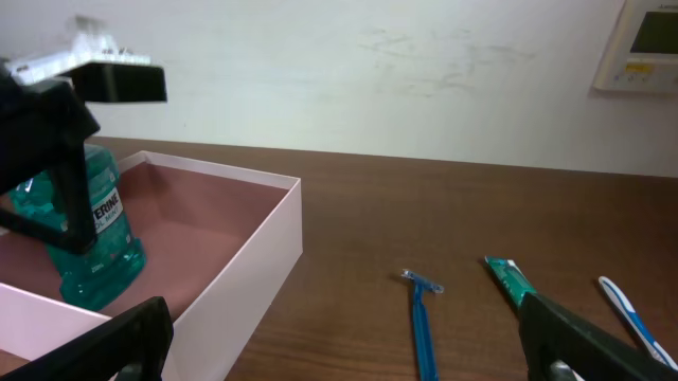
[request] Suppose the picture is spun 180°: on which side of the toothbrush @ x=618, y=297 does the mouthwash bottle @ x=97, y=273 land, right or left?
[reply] right
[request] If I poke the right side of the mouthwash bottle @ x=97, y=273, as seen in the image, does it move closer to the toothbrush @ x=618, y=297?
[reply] no
